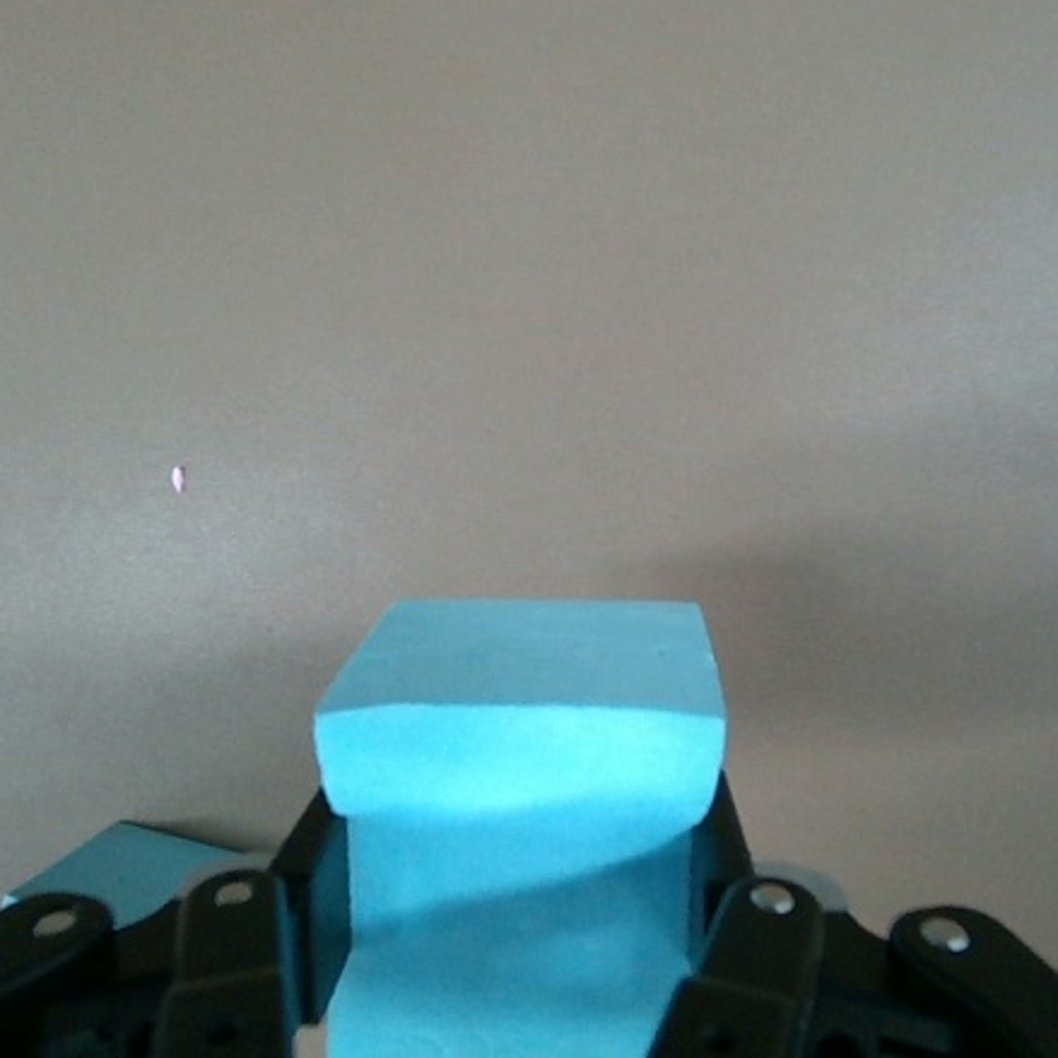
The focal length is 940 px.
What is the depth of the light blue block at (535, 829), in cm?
13.5
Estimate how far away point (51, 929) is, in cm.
10.4
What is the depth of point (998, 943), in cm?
10.5
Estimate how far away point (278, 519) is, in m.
0.327
